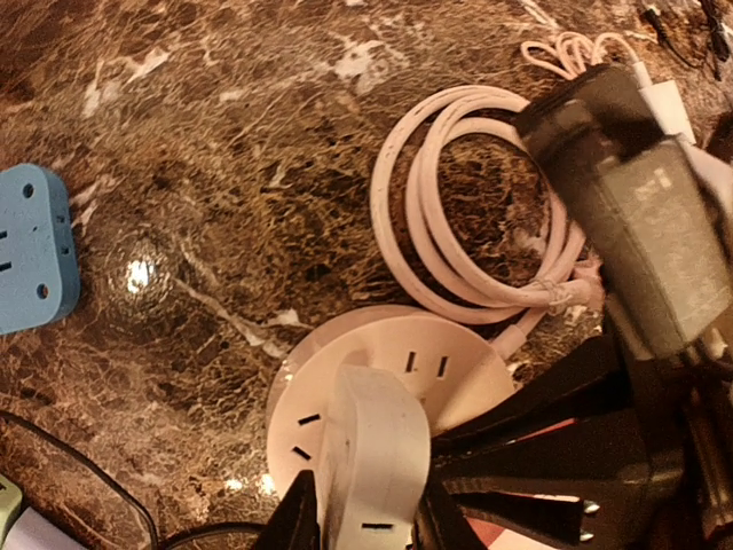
Guess how far the spot at pixel 608,364 is from the lens. Report lengths in millimeters. A rough figure will do. Answer: I'd say 98 mm.
the depth at the spot at pixel 482,242? Report lengths in millimeters. A rough figure will do. Answer: Maybe 169 mm.
How far off is the spot at pixel 135,170 from the spot at pixel 415,468? Report lengths in millimeters. A rough figure will do. Answer: Estimated: 144 mm.
Determine whether the spot at pixel 383,182 is positioned at a distance of less than 66 mm from the camera. Return a boolean. Answer: false
Please determine how far apart the spot at pixel 608,364 and the spot at pixel 63,507 are. Report lengths in millimeters. A rough figure will do. Answer: It comes to 240 mm.
Distance of the spot at pixel 415,468 from the lens? Report lengths in millimeters. A rough figure will do. Answer: Its depth is about 75 mm.
